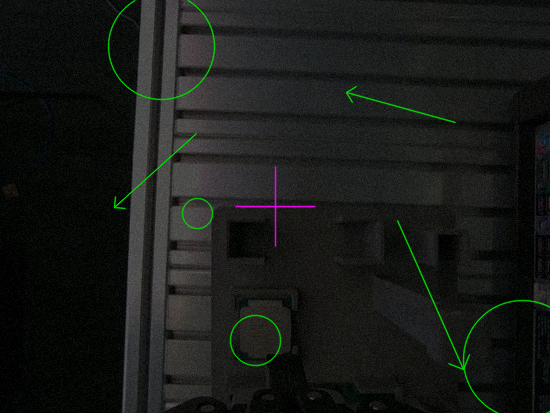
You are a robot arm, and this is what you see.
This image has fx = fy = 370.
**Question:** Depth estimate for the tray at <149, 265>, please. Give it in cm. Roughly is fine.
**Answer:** 33 cm.

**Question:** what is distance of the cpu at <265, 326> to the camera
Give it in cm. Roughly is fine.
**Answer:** 30 cm.

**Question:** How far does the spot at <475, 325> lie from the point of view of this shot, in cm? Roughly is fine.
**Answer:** 18 cm.

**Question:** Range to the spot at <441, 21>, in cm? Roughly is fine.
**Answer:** 34 cm.

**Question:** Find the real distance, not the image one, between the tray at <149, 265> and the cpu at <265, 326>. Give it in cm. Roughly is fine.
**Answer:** 12 cm.

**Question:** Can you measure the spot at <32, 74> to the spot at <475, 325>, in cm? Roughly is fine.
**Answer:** 147 cm.

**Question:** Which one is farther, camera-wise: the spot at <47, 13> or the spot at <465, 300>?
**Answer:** The spot at <47, 13>.

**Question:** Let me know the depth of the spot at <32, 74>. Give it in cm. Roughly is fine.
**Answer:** 121 cm.

